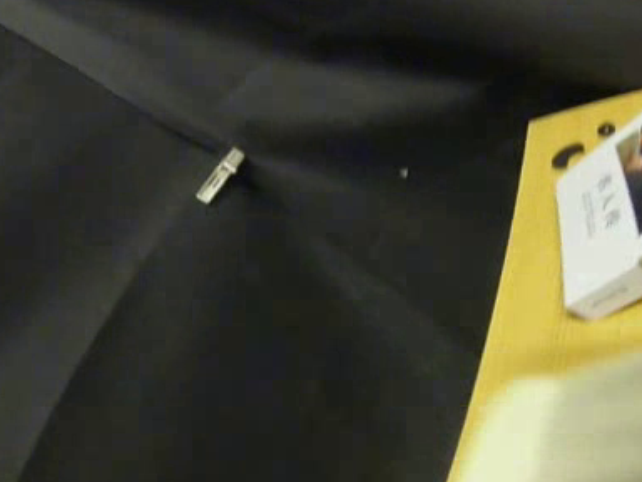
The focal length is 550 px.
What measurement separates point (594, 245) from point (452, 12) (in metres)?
0.396

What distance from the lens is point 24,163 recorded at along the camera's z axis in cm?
66.0

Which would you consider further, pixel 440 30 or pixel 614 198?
pixel 440 30

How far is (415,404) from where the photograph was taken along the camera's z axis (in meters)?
0.895

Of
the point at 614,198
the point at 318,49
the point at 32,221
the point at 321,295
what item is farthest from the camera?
the point at 321,295

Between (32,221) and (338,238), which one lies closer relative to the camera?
(32,221)

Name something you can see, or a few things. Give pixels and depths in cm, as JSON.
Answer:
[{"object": "small metal clip", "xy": [219, 174], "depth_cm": 82.4}, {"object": "yellow wooden table", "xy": [527, 333], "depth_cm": 49.4}]

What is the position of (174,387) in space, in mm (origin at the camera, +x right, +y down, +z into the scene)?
(-194, 211, 675)

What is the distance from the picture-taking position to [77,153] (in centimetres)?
70.9

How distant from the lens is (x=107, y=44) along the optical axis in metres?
0.726

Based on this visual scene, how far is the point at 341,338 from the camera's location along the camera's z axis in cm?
85.2

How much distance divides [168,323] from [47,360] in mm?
171

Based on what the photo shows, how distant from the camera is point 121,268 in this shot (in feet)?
2.274

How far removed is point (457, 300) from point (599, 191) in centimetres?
52.9

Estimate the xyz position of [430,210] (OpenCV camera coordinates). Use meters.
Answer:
(0.174, -0.062, 0.879)

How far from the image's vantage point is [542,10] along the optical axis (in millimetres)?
585

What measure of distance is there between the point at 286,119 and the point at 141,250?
1.007ft

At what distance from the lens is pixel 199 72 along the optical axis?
77.7cm
